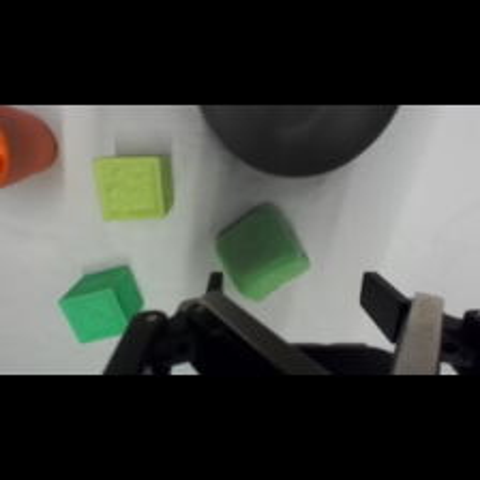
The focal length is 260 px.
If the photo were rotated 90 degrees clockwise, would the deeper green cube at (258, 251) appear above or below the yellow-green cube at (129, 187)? Below
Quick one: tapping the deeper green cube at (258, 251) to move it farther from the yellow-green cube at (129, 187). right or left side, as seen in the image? Left
